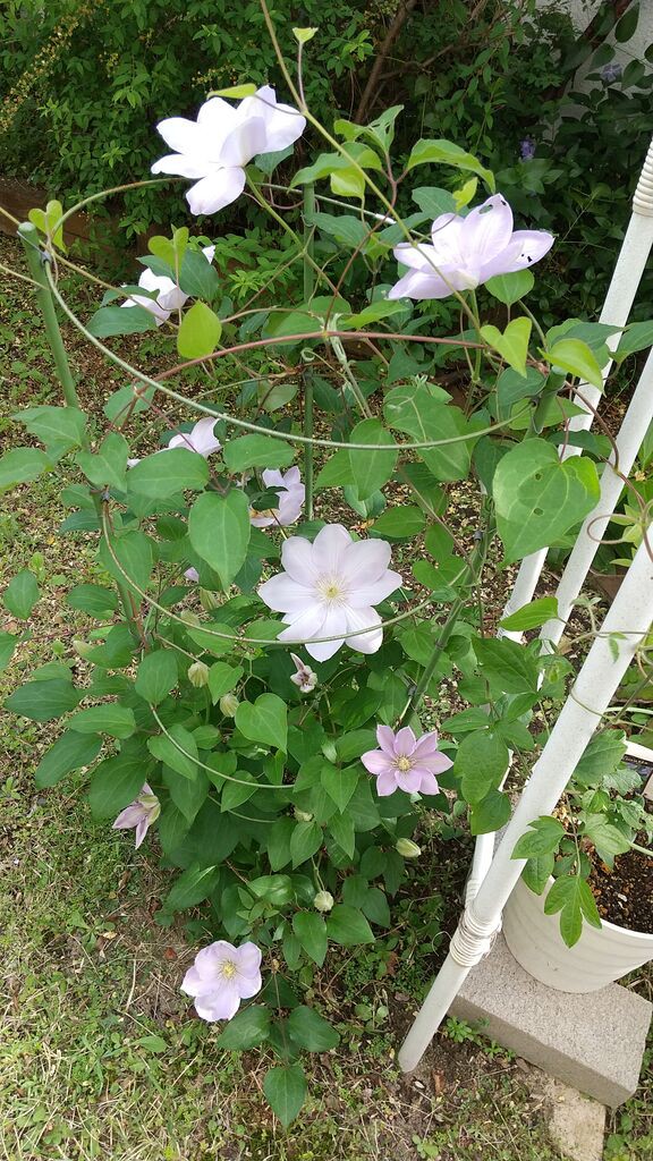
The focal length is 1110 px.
The camera is separated from the green leaf at (x=541, y=496) by 803 mm.
The green leaf at (x=541, y=496) measures 72 mm across.
At its longest, the purple flower in background at (x=468, y=252) measures roughly 121 mm.
The distance of the purple flower in background at (x=468, y=252) from the white clematis flower at (x=226, y=145) is about 202 mm.
